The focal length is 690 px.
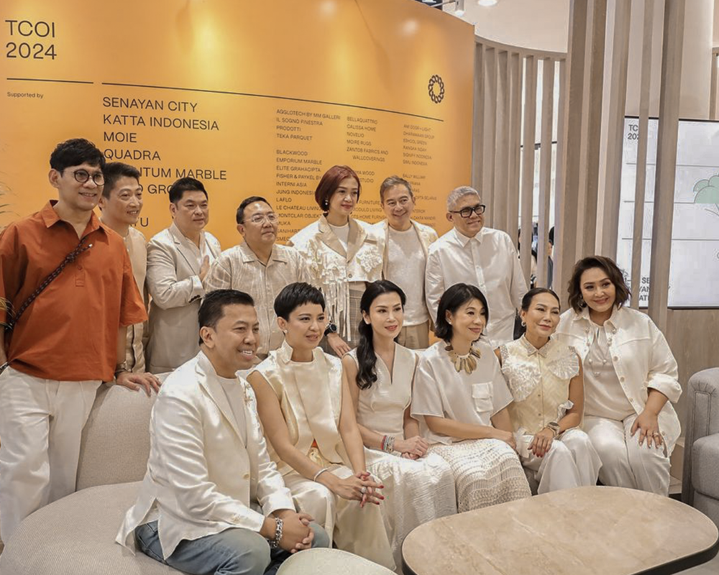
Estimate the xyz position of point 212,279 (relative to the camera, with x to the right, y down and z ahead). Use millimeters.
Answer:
(-695, -36, 3240)

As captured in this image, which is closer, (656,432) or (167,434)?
(167,434)

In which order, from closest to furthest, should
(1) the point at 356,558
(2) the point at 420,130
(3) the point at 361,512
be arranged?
(1) the point at 356,558 → (3) the point at 361,512 → (2) the point at 420,130

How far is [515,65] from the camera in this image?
5809 millimetres

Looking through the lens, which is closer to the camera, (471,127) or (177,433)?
(177,433)

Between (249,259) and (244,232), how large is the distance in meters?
0.14

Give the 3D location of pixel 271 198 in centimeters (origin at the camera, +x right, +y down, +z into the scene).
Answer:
(-58, -58, 451)

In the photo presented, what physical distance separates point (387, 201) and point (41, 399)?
1.95 m

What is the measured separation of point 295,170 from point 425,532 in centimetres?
288

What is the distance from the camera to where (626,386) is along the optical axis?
339cm

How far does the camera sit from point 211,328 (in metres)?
2.36

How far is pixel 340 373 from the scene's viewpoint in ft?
9.88

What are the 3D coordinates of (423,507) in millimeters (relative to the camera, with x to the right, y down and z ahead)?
(265, 917, 2852)

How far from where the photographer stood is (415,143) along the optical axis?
17.1 ft

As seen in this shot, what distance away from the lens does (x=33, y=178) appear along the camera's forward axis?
3.82 metres

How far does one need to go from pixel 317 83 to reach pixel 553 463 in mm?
2886

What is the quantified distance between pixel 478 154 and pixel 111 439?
160 inches

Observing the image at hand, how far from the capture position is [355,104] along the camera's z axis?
483cm

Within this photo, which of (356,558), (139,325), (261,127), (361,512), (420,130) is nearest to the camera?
(356,558)

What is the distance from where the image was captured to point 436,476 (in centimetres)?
291

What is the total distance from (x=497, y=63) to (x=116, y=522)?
479cm

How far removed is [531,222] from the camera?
19.2ft

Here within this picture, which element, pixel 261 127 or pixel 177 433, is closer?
pixel 177 433
